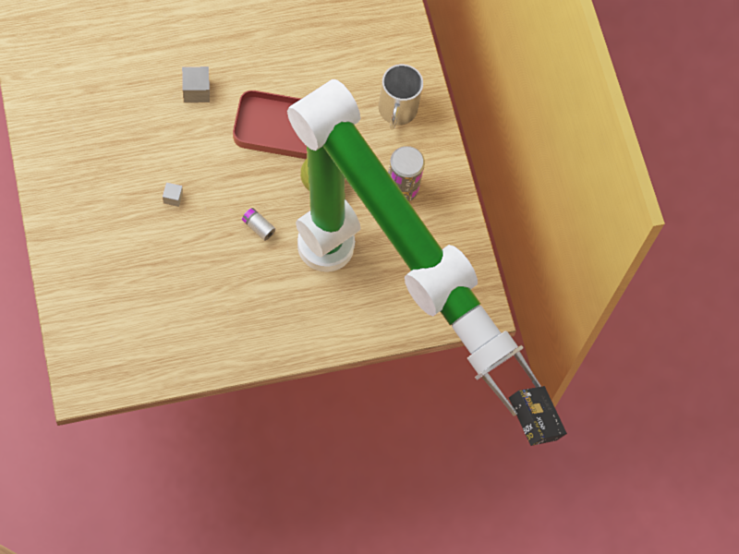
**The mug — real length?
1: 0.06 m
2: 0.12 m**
2: 0.12 m

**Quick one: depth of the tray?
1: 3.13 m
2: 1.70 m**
1: 3.13 m

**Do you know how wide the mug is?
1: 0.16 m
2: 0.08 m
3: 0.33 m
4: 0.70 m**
2: 0.08 m

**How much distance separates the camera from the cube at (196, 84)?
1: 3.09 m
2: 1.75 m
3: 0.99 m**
1: 3.09 m

